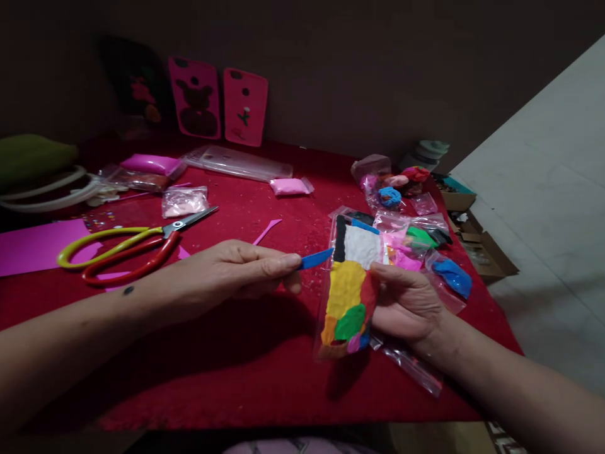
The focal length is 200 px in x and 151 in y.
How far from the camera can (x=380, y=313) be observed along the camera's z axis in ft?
0.624

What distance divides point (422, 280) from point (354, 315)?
0.250 ft

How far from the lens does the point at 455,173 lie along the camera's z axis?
5.053ft

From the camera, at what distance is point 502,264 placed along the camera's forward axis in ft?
3.728

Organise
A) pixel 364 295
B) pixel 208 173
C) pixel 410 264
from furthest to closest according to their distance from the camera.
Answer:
pixel 208 173
pixel 410 264
pixel 364 295

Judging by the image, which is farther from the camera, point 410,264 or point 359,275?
point 410,264

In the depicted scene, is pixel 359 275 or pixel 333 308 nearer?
pixel 333 308

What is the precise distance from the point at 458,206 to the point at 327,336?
1691mm

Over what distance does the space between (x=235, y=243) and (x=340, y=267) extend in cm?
8.9

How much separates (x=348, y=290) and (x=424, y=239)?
19.9cm

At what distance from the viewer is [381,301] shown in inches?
7.82

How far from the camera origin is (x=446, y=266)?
0.892ft

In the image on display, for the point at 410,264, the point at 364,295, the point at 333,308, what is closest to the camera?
the point at 333,308

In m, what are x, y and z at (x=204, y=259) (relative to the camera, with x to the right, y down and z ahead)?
(-0.068, 0.031, 0.148)

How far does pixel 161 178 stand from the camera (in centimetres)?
32.4

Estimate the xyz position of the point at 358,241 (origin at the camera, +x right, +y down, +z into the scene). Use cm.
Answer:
(5.5, 1.9, 19.1)

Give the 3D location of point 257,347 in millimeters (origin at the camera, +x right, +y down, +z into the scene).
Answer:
(-44, 162, 209)

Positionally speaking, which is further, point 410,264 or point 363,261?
point 410,264

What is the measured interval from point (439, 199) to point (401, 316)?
42.5cm

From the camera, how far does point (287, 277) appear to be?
168mm

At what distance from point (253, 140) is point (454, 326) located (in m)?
0.527

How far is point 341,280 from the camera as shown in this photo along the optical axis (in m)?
0.160

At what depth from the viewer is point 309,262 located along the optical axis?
6.23 inches
